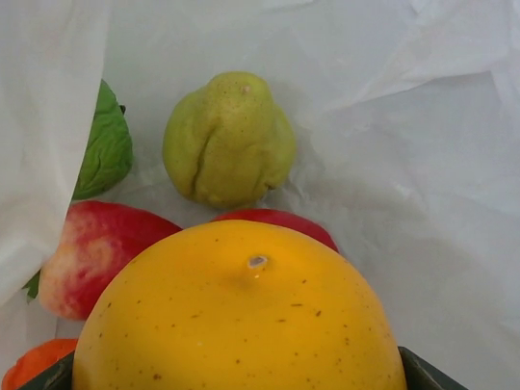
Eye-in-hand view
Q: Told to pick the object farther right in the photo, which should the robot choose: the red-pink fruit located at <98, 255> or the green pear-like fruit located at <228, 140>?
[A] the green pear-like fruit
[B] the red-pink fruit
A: [A] the green pear-like fruit
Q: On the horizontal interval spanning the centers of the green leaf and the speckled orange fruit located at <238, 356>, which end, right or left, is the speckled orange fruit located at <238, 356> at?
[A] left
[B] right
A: [B] right
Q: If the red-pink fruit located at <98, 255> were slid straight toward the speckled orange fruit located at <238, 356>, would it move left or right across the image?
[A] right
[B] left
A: [A] right
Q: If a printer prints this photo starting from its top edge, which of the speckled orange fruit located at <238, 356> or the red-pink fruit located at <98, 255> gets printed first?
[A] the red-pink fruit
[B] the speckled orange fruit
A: [A] the red-pink fruit
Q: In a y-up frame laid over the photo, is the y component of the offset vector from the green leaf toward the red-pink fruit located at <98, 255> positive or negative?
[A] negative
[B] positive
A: [A] negative
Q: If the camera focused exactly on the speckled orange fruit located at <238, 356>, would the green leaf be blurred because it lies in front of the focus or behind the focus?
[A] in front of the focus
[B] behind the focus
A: [B] behind the focus
